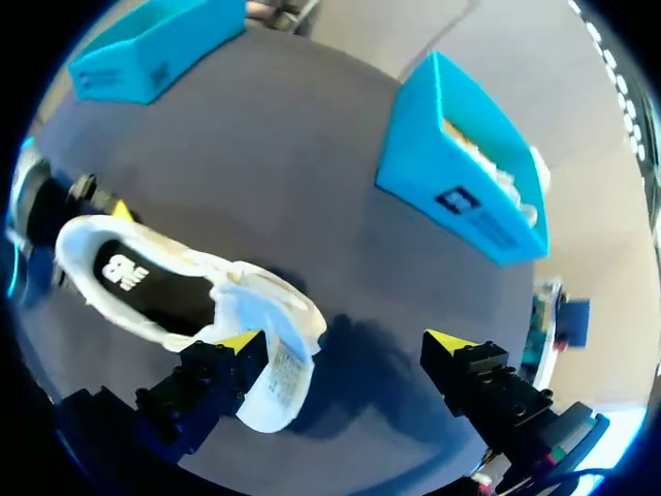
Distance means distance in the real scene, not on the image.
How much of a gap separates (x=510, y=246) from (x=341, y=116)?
0.384 meters

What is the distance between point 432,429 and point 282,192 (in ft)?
1.599

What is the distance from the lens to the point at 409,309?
0.303 meters

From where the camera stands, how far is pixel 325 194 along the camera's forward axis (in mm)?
276

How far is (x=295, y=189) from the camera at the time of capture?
261 mm

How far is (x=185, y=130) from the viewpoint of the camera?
0.206 m

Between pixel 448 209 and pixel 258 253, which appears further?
pixel 448 209

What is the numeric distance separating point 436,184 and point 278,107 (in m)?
0.257

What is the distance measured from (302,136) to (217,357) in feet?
0.961

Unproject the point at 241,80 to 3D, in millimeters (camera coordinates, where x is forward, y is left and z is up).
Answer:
(244, 174, 291)

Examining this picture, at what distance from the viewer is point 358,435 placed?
0.244m

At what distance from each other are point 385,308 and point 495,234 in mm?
233

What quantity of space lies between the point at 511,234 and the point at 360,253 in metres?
0.266

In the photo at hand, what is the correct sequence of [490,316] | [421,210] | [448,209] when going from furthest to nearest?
[490,316] > [421,210] > [448,209]

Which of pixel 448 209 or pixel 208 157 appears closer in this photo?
pixel 208 157

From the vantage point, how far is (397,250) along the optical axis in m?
0.307

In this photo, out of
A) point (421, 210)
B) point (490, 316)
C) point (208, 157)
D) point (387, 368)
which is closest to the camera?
point (208, 157)

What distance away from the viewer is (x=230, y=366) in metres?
0.072

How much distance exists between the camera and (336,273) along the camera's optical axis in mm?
268

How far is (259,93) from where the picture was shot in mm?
256

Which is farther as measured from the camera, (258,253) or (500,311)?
(500,311)

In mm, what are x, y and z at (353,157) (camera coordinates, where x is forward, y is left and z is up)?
(302, -12, 144)

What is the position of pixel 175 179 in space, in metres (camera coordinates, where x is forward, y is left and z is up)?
(0.199, 0.213, 0.094)
